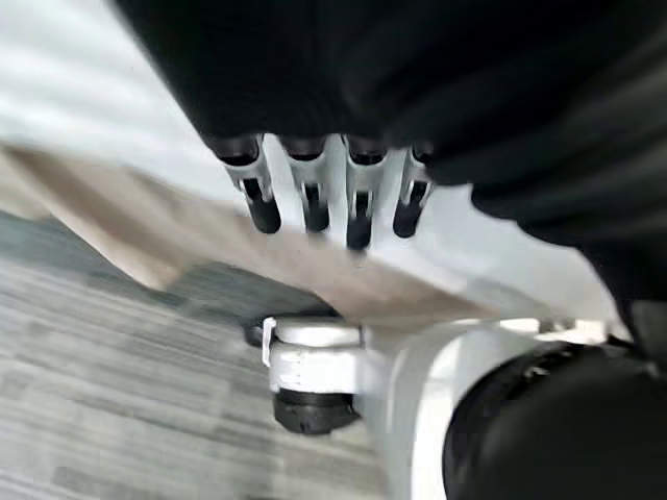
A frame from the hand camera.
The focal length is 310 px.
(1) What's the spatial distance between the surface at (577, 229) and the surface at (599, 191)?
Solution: 1.4cm
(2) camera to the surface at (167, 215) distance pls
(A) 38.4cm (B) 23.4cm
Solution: (B)
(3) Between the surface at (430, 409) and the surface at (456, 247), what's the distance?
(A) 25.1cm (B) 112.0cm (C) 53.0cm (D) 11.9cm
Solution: (D)
